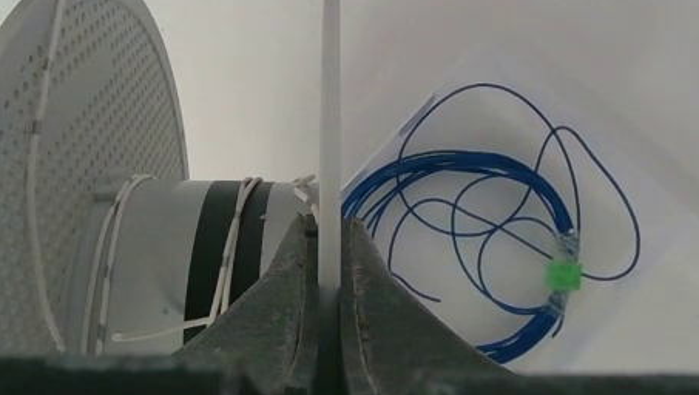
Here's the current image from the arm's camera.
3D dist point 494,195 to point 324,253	29.2 centimeters
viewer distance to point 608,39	42.5 centimeters
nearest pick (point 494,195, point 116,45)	Point 116,45
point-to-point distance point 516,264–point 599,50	15.2 centimeters
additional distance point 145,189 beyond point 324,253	6.4 centimeters
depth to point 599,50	42.3 centimeters
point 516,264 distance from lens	38.8 centimeters
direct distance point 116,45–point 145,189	4.2 centimeters
